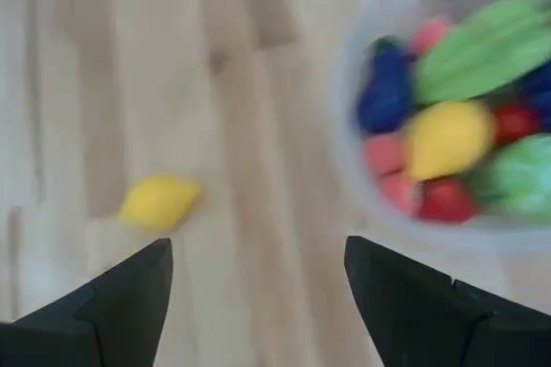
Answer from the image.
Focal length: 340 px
<question>Would the fingertips end up beyond the yellow toy lemon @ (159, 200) if the gripper moved forward exactly 0.07 m?</question>
<answer>no</answer>
<question>The yellow toy lemon must be brought in line with the gripper. Does it move left or right in the image?</question>
<answer>right</answer>
<question>So in this frame, is the red toy strawberry @ (516, 120) off to the right or the left of the gripper?</question>
<answer>right</answer>
<question>Can you tell me whether moving the gripper 0.26 m forward would bring its fingertips beyond the red toy strawberry @ (516, 120)?</question>
<answer>yes</answer>
<question>The red toy strawberry @ (516, 120) doesn't move. Which direction in the frame, up or down, does the yellow toy lemon have to travel to reach it?</question>
<answer>up</answer>
